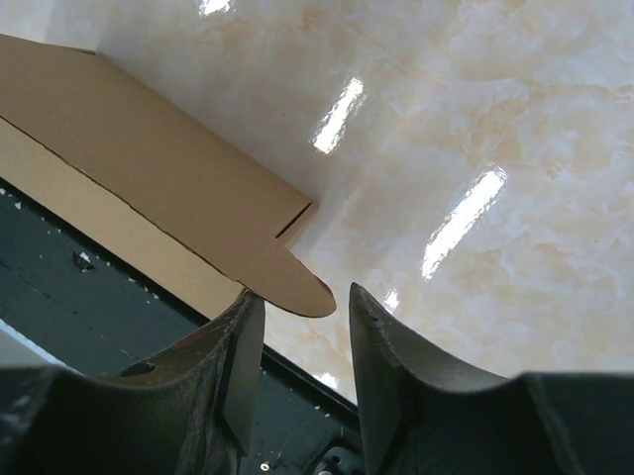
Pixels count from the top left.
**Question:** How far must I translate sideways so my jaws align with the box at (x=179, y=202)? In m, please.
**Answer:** 0.048 m left

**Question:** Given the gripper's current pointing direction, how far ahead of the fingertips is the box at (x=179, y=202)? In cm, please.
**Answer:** 2.6 cm

